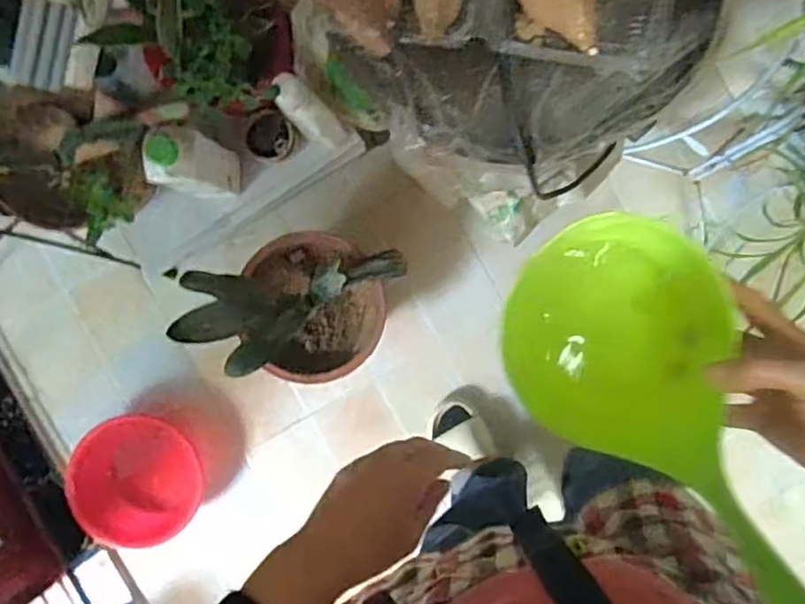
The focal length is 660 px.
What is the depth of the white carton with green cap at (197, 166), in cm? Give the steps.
Edges: (141, 148), (241, 175)
Real size ≈ 17.2 cm
Size in the image = √((241 − 141)² + (175 − 148)²) = 104 px
Depth = focal length × real size / size in the image = 660 × 17.2 / 104 = 109.2 cm
